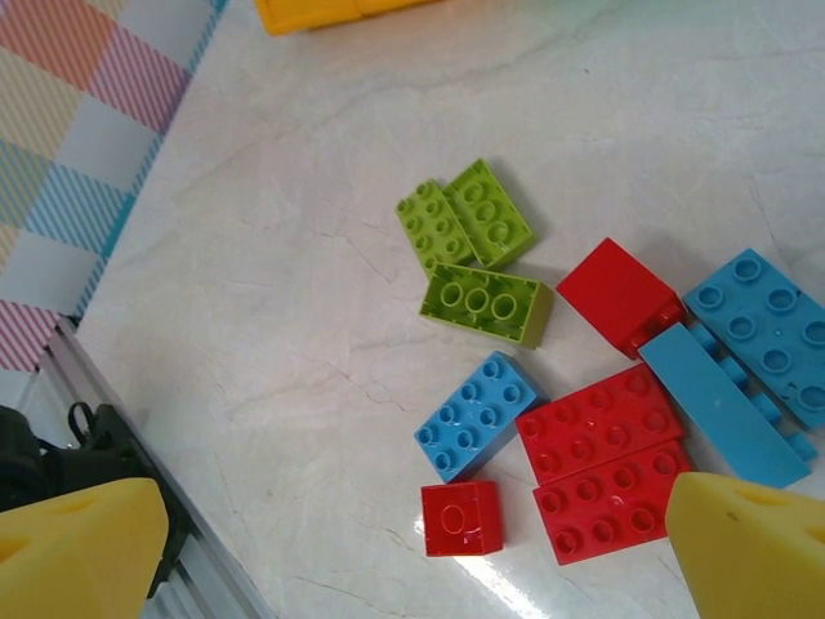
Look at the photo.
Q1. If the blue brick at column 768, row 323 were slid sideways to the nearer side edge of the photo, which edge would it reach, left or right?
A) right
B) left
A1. A

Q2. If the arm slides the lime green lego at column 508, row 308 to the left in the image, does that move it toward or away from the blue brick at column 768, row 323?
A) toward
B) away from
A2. B

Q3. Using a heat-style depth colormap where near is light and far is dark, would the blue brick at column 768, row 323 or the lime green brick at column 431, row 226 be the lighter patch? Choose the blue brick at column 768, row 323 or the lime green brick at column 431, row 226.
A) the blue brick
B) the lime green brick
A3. A

